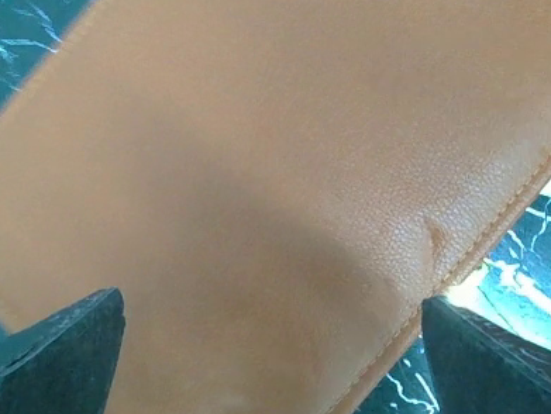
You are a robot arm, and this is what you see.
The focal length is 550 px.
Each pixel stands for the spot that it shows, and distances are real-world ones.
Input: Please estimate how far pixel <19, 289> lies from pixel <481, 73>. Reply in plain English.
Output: Approximately 18.9cm.
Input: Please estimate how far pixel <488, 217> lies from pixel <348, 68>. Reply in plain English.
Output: Approximately 7.0cm.
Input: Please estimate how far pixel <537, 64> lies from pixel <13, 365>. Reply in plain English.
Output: Approximately 17.2cm.
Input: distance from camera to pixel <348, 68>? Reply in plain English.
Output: Somewhere near 19.6cm.
